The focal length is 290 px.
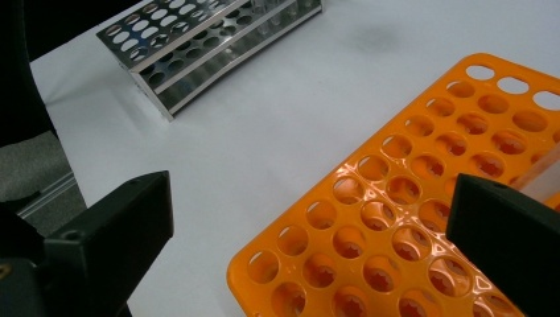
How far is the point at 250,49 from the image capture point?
0.334 meters

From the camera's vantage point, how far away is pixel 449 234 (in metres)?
0.090

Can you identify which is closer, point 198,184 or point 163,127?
point 198,184

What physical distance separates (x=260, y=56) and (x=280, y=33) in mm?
36

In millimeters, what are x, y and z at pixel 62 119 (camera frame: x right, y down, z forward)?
(-276, -51, 363)

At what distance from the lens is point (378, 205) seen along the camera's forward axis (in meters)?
0.168

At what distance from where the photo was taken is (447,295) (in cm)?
14.1

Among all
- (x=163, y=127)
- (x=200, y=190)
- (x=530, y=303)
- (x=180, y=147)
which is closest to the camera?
(x=530, y=303)

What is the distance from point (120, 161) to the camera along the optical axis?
300 mm

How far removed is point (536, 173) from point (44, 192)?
1627mm

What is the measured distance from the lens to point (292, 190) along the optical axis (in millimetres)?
238

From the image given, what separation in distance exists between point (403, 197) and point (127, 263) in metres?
0.149

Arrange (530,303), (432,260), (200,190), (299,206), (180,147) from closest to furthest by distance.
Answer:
(530,303)
(432,260)
(299,206)
(200,190)
(180,147)

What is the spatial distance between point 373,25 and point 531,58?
0.156 meters

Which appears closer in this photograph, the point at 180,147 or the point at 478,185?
the point at 478,185

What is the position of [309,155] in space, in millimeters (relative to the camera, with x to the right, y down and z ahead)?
(27, -4, 254)

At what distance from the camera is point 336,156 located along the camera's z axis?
0.248 meters

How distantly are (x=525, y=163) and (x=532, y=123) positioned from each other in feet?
0.118

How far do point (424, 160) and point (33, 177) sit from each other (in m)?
1.716

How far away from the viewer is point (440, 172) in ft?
0.571

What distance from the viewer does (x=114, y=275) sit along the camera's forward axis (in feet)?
0.214

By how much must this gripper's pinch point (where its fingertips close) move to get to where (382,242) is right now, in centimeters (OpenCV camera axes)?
(4.7, 3.6, 4.1)

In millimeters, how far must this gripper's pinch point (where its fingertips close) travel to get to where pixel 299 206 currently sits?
66

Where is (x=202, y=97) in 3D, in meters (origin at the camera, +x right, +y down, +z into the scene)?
(-0.088, -0.072, 0.329)

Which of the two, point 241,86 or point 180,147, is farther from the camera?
point 241,86

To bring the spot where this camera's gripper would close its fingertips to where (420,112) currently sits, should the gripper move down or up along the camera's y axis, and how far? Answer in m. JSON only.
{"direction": "up", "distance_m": 0.040}

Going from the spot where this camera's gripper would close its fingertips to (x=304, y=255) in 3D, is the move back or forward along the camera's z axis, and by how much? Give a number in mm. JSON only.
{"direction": "forward", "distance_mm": 46}
